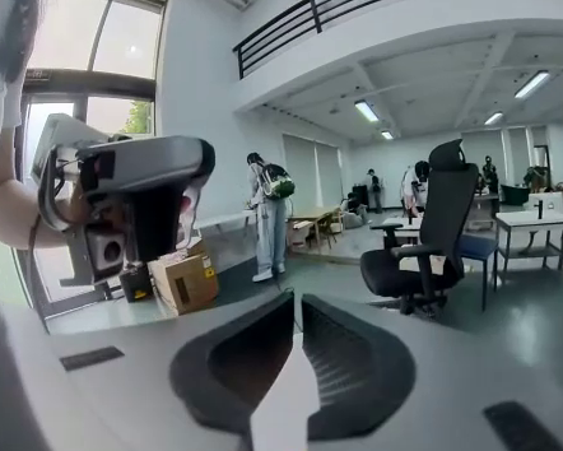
Q: From the spot at [469, 278], how far is the spot at [223, 87] in cm? Format: JSON
A: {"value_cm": 383}
Q: Looking at this photo, what's the depth of the spot at [223, 87] in cm? Format: JSON
A: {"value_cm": 236}
Q: Checking: how far is the spot at [405, 124] from my camera right now in cm? Format: JSON
A: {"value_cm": 377}
Q: What's the distance to the spot at [469, 278] from the camera position in cm? Format: JSON
A: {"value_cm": 135}
Q: Depth to the spot at [296, 83], please. (Unit: cm) Format: JSON
A: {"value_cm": 194}
Q: Distance of the spot at [303, 196] from the lens in cm? Format: JSON
A: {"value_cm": 421}
Q: how far away is the spot at [417, 249] from the camera in this shot
(Unit: cm) Format: JSON
A: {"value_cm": 71}
